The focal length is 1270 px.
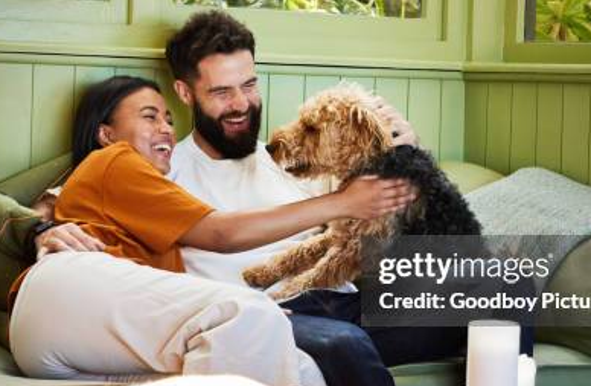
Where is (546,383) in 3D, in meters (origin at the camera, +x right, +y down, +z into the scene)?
(0.54, 0.41, 2.77)

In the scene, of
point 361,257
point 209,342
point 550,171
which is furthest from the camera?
point 550,171

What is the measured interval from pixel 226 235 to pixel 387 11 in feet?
4.08

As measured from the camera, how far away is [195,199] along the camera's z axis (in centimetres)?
283

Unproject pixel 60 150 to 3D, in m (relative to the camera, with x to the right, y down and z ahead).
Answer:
(-0.61, -0.11, 3.28)

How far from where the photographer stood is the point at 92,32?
11.1 ft

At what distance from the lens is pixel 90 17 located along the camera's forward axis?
3.38 metres

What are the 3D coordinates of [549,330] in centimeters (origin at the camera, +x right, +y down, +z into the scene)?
(60, 32, 302)

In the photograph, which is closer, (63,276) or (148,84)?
(63,276)

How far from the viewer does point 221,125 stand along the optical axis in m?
3.11

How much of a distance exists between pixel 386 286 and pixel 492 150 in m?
1.04

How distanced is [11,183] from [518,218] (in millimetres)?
1259

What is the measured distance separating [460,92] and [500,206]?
0.70 m

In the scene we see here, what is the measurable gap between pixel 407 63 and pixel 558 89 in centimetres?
44

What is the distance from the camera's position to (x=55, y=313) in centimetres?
240

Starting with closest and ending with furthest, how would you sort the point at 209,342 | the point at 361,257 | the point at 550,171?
1. the point at 209,342
2. the point at 361,257
3. the point at 550,171

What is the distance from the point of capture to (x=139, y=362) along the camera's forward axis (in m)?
2.38

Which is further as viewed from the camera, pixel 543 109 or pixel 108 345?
pixel 543 109

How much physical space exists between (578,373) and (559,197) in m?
0.61

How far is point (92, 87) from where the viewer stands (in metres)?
3.19

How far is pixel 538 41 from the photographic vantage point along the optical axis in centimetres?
384

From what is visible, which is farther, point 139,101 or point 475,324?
point 139,101

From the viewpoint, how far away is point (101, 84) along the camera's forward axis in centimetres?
315
